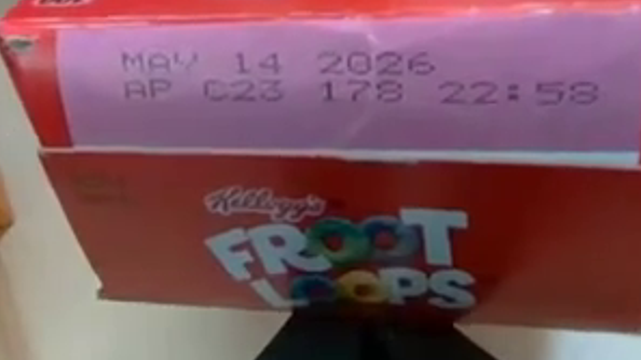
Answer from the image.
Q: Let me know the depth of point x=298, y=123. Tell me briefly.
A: The camera sees point x=298, y=123 at a depth of 2.6 in.
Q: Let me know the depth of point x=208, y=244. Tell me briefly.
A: The camera sees point x=208, y=244 at a depth of 3.1 in.
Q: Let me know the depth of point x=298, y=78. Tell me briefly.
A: The camera sees point x=298, y=78 at a depth of 2.5 in.
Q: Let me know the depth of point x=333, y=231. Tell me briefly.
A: The camera sees point x=333, y=231 at a depth of 2.9 in.
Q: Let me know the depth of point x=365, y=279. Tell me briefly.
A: The camera sees point x=365, y=279 at a depth of 3.1 in.
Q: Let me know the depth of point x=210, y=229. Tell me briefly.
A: The camera sees point x=210, y=229 at a depth of 3.0 in.
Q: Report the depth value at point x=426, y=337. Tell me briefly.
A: The photo places point x=426, y=337 at a depth of 3.2 in.
